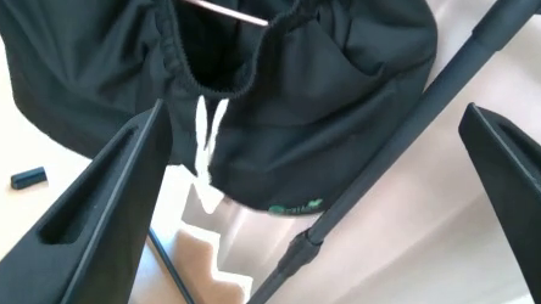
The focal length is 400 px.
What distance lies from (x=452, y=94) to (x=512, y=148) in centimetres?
17.9

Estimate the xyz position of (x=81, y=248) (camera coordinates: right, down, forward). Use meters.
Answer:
(-0.042, 0.021, 0.090)

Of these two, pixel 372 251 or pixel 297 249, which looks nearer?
pixel 297 249

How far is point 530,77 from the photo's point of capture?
0.419 meters

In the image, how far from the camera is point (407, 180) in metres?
0.598

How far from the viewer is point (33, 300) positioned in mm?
79

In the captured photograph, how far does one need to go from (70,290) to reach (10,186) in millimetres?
1354

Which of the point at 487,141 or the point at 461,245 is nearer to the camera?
the point at 487,141

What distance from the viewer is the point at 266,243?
1073mm

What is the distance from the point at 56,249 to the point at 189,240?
1.261 metres

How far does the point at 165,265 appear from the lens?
1.221m

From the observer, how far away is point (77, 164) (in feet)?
2.620

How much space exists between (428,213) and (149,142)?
1.995ft

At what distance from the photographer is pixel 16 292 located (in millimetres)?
80

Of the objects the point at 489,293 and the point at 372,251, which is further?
the point at 372,251

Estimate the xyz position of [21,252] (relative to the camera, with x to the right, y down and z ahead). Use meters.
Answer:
(-0.055, 0.022, 0.089)

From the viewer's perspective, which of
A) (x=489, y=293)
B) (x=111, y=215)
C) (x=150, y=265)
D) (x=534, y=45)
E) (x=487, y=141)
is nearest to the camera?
(x=111, y=215)

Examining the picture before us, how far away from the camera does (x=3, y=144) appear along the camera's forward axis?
1.291 meters

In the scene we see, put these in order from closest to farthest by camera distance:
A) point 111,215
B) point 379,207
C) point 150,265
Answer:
point 111,215, point 379,207, point 150,265

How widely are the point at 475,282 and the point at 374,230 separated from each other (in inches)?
7.78

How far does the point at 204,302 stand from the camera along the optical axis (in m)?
1.202

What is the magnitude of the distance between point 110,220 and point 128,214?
0.012 m

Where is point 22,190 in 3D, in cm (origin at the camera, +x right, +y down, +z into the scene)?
(-74.6, 11.5, 122.0)
